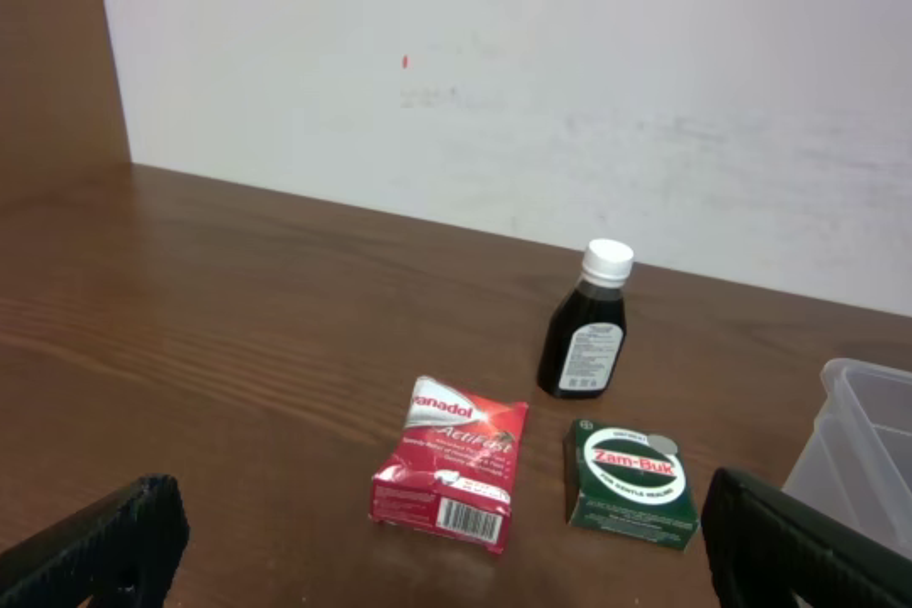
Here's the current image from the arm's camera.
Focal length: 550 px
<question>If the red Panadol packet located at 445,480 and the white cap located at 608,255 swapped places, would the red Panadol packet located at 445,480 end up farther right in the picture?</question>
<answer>Yes.</answer>
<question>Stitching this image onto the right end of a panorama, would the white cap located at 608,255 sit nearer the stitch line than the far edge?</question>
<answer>No.</answer>
